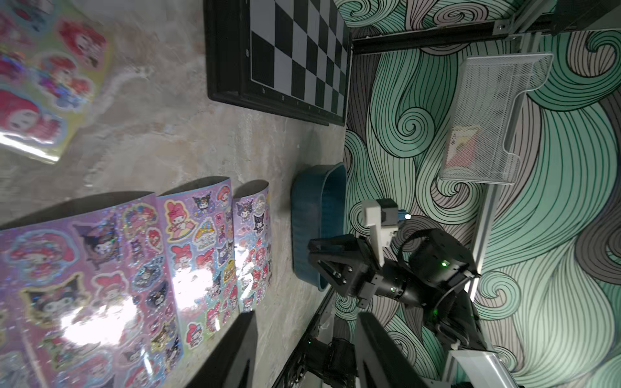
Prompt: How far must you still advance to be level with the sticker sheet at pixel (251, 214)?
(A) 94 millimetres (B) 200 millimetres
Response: (B) 200 millimetres

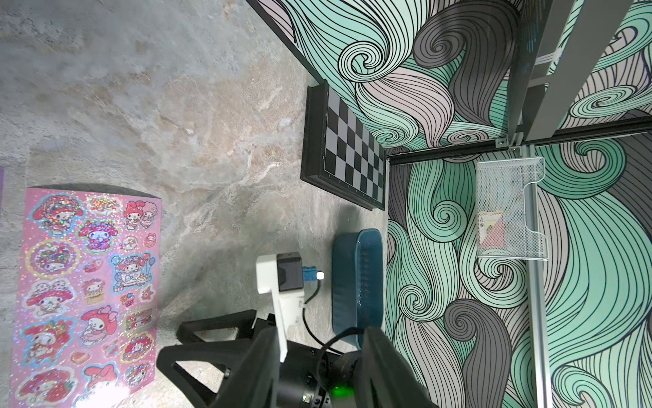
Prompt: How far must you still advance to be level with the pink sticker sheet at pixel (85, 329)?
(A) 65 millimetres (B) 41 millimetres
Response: (A) 65 millimetres

